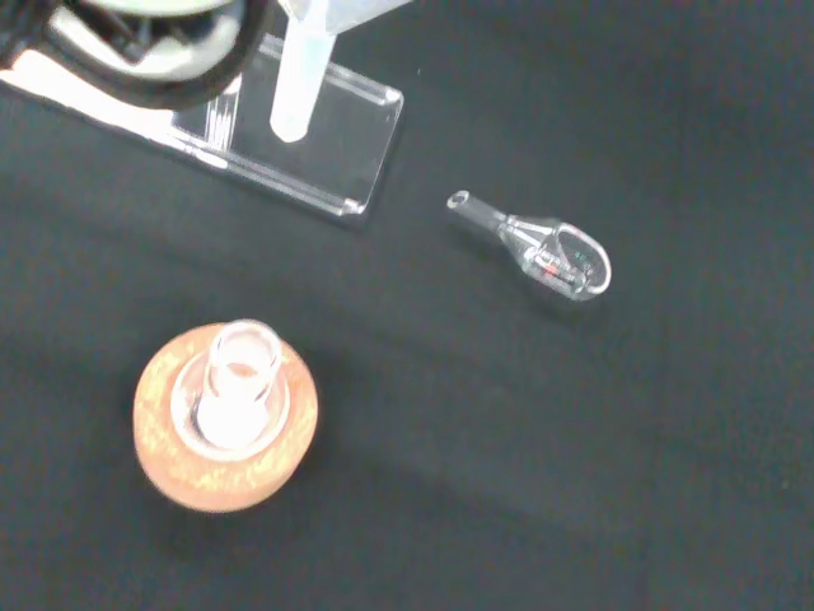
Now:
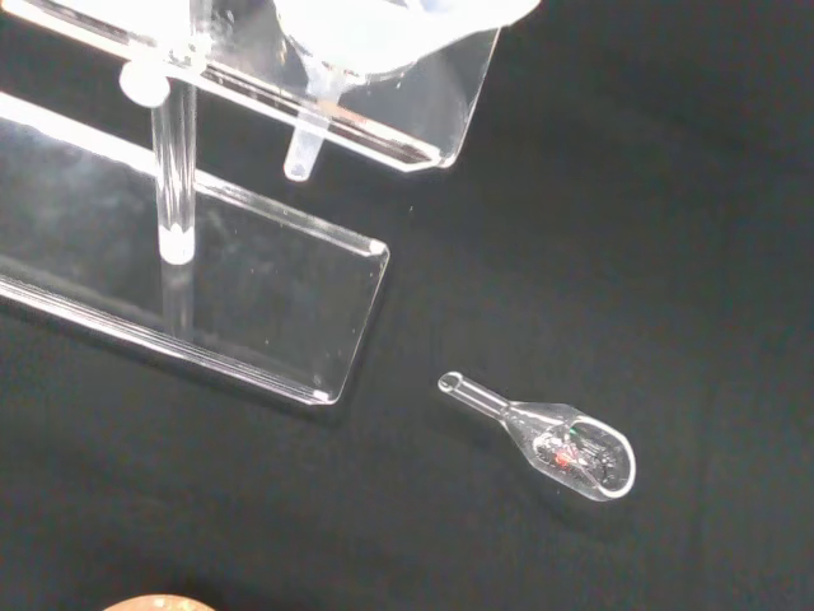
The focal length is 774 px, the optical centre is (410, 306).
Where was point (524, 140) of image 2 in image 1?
[513, 20]
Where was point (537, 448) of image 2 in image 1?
[528, 256]
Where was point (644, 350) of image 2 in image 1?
[616, 191]
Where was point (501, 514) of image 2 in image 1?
[500, 306]
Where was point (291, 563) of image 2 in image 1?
[331, 329]
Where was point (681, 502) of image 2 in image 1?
[647, 307]
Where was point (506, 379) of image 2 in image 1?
[502, 206]
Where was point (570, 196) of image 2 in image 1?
[553, 68]
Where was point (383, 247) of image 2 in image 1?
[397, 95]
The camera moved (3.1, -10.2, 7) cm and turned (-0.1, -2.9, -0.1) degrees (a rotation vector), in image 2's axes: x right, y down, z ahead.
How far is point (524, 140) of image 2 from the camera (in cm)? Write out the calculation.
In image 1: (513, 20)
Lens distortion: small
Without the rotation = (513, 20) rotated by (0.1, 2.9, 0.1) degrees = (554, 16)
Parallax in y = 16 - 140 = -124 px
Pixels from centre = 16 - 306 = -290 px
Depth = (focal length × move down - pixels from centre × move ahead) / parallax = (774 × (-10.2) - (-290) × 7) / (-124) = (-7894.8 - (-2030)) / (-124) = -5864.8 / (-124) = 47.3 cm
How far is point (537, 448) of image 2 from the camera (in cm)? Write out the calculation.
In image 1: (528, 256)
Lens distortion: small
Without the rotation = (528, 256) rotated by (0.1, 2.9, 0.1) degrees = (569, 254)
Parallax in y = 254 - 448 = -194 px
Pixels from centre = 254 - 306 = -52 px
Depth = (focal length × move down - pixels from centre × move ahead) / parallax = (774 × (-10.2) - (-52) × 7) / (-194) = (-7894.8 - (-364)) / (-194) = -7530.8 / (-194) = 38.8 cm
